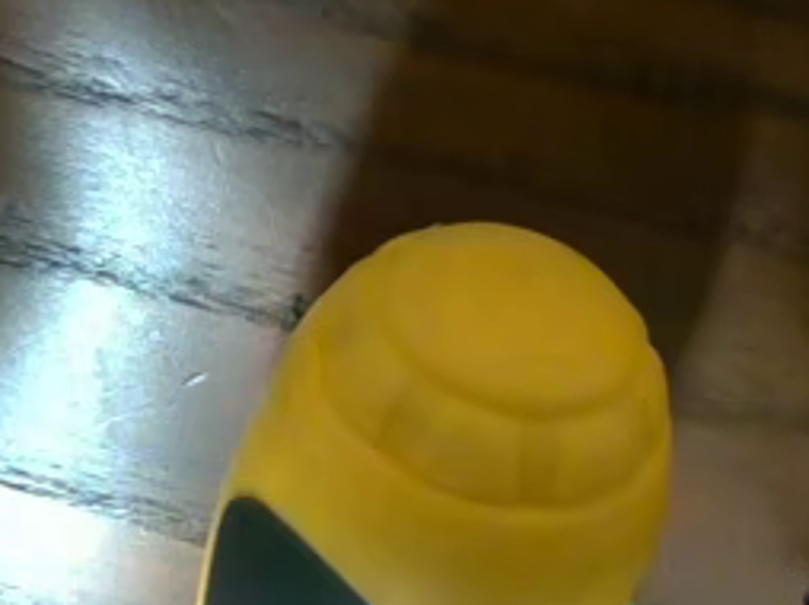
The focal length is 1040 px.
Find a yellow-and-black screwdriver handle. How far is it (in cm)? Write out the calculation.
Location: (444, 495)
Edge pixels: (232, 468), (643, 571)
Apparent span = sqrt((643 - 232)**2 + (571 - 468)**2) = 424 px
True span ~ 2.8 cm
Depth = focal length * true span / apparent span = 1040 * 2.8 / 424 = 6.9 cm
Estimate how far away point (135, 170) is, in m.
0.079
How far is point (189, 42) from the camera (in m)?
0.073
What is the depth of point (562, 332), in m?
0.065
